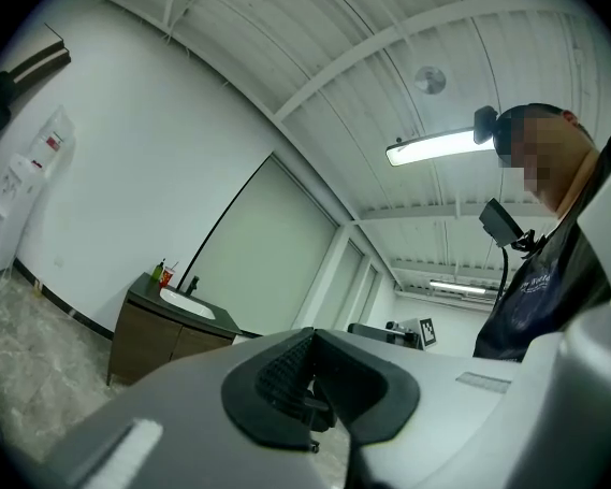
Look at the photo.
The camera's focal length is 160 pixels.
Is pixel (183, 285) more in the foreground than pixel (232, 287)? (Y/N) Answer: Y
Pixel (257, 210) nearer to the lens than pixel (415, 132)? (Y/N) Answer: N
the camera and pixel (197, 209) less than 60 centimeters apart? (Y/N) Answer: N
